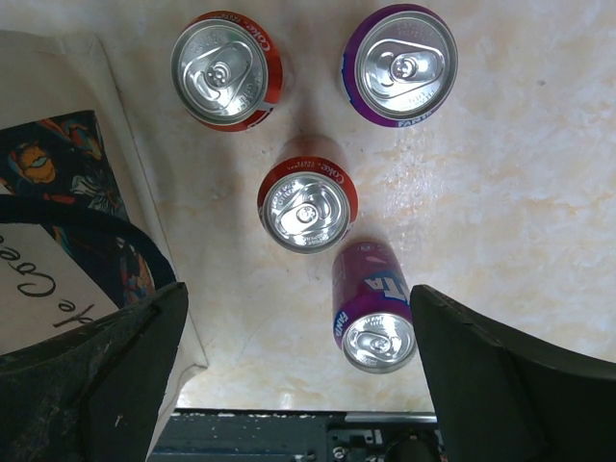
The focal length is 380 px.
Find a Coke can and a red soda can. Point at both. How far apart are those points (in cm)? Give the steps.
Coke can: at (227, 76), depth ≈ 20.3 cm
Red soda can: at (306, 199), depth ≈ 22.7 cm
Offset in the image plane ≈ 7.8 cm
Depth offset = 22.7 - 20.3 = 2.4 cm
Distance = √(offset in the image plane² + depth offset²) = √(7.8² + 2.4²) = 8.2 cm
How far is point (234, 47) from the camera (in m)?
0.20
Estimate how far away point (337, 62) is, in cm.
30.3
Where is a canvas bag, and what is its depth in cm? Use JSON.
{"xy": [67, 148], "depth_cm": 24.0}
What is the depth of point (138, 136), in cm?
33.1
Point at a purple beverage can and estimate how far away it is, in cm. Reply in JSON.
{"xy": [372, 321], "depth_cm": 26.0}
